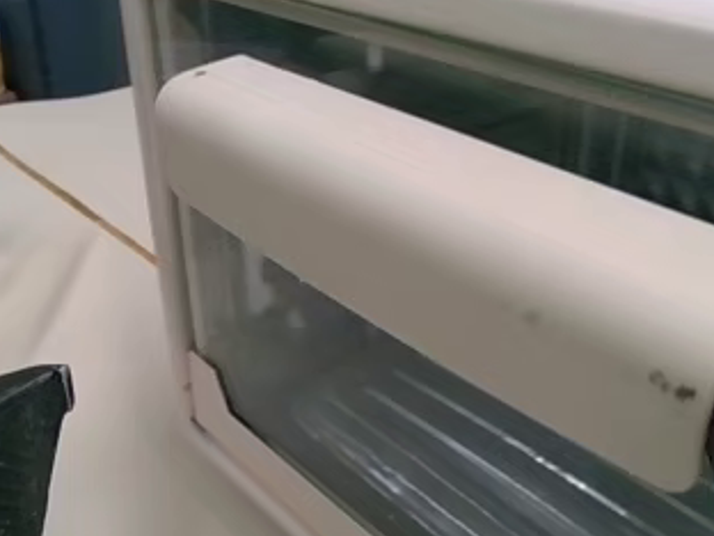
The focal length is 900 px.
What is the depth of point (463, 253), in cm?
12.7
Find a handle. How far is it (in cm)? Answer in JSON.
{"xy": [470, 259], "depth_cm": 12.6}
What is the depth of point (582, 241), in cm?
11.6
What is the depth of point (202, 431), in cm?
29.7
